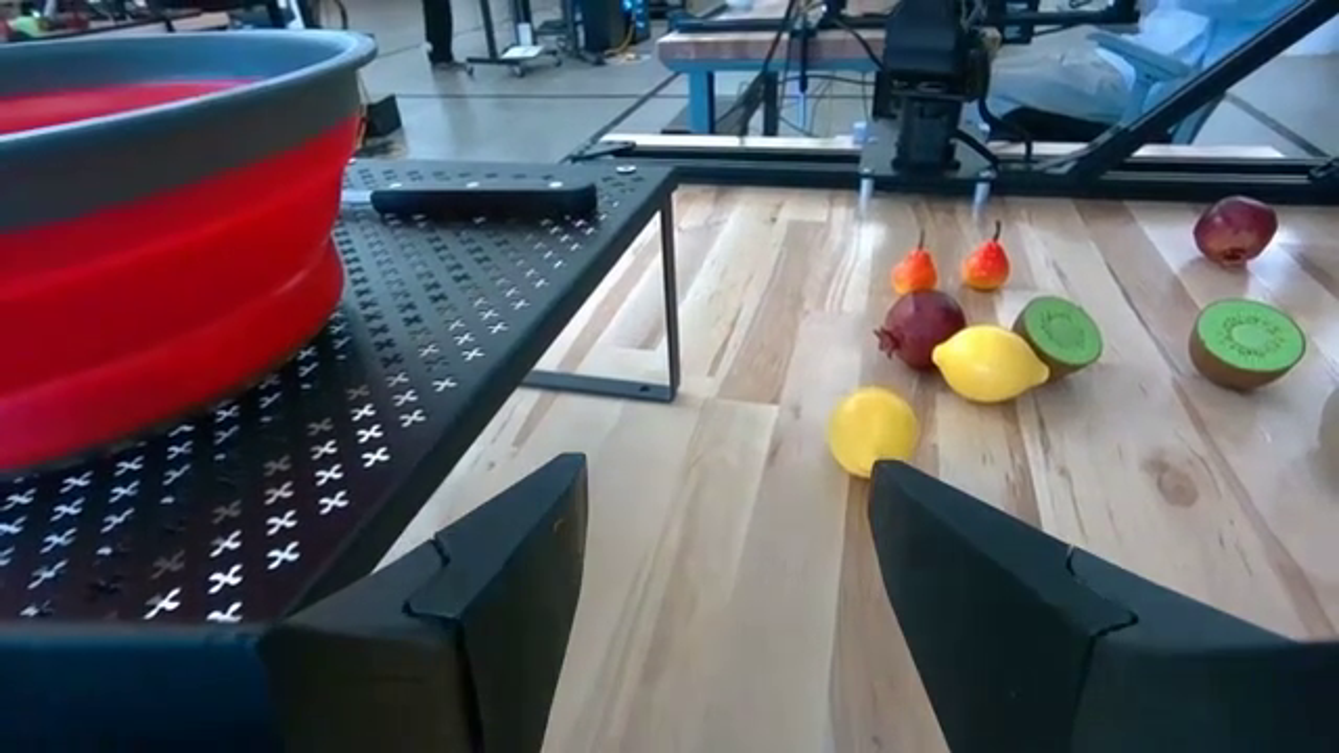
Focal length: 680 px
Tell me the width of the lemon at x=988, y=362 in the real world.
Somewhere near 4.6 centimetres.
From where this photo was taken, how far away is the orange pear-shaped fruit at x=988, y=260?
48.9 centimetres, roughly.
